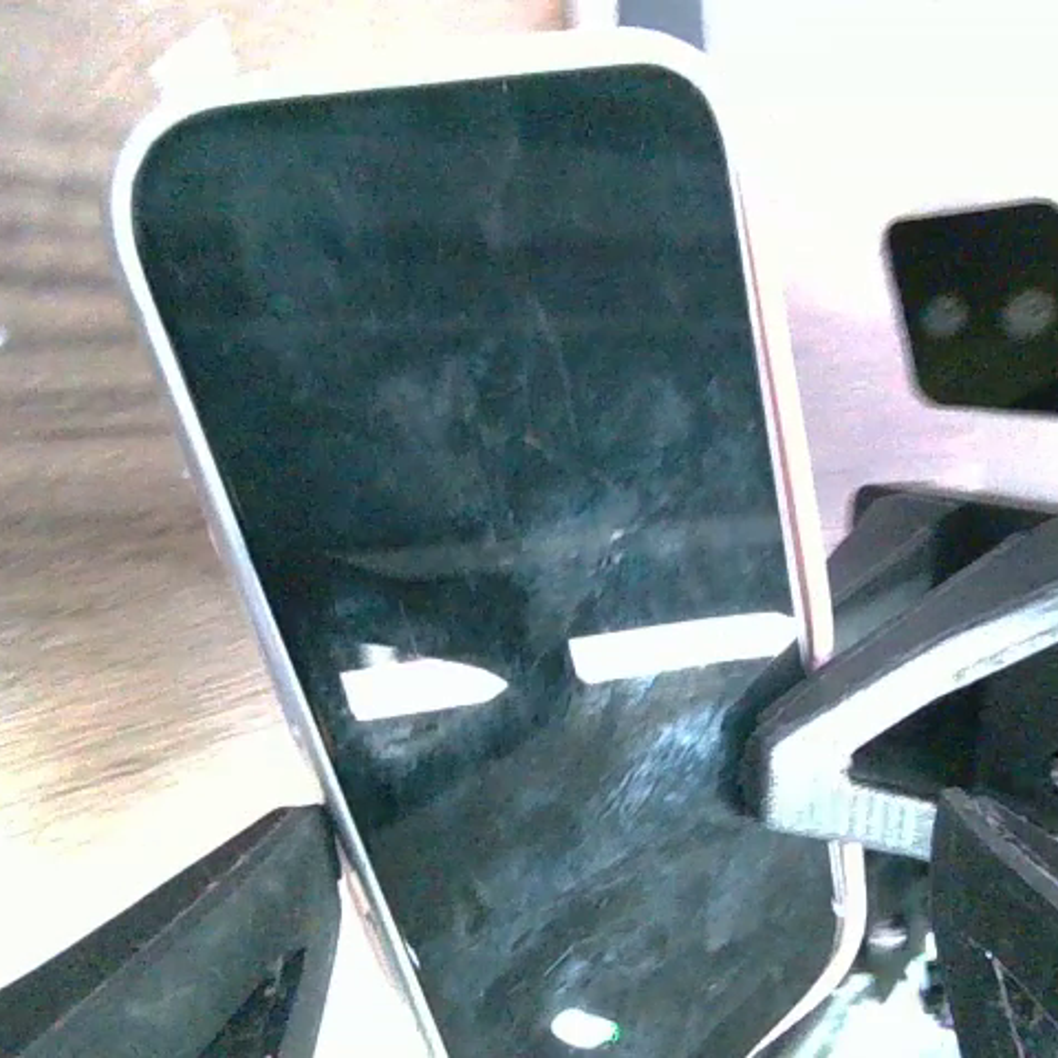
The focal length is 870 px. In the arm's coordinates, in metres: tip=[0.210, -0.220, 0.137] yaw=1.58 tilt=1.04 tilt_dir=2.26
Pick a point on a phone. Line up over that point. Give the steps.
Phone: pixel (459, 307)
Going straight down, the gripper lands at: (509, 831)
Offset right in the image ≈ -0.019 m
Offset up in the image ≈ 0.059 m
Image right, in the arm's axes = (cos(yaw), sin(yaw)) = (cos(1.58), sin(1.58)) = (-0.009, 1.000)
Image up, in the arm's axes = (-sin(yaw), cos(yaw)) = (-1.000, -0.009)
Move = offset right * image right + offset up * image up = -0.019 * (-0.009, 1.000) + 0.059 * (-1.000, -0.009) = (-0.059, -0.020) m
Target = tip + move = (0.210, -0.220) + (-0.059, -0.020) = (0.151, -0.240) m
Distance to move = sqrt((-0.059)^2 + (-0.020)^2) = 0.062 m
Lined up already (within 0.02 m)? 0.062 >= 0.02, so no
